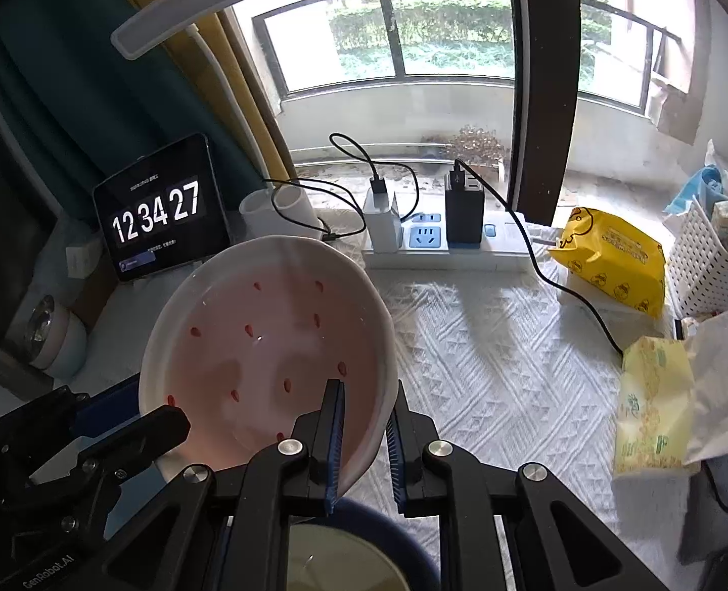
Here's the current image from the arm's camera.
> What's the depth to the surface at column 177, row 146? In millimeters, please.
Its depth is about 337 millimeters.
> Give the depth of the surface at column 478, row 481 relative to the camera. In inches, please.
Depth: 2.5 inches.
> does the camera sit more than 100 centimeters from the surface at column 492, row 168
Yes
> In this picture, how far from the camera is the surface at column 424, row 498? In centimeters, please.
It's 6.3 centimeters away.
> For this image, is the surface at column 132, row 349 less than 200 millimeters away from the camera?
No
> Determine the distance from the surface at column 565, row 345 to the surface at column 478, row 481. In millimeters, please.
They're about 248 millimeters apart.
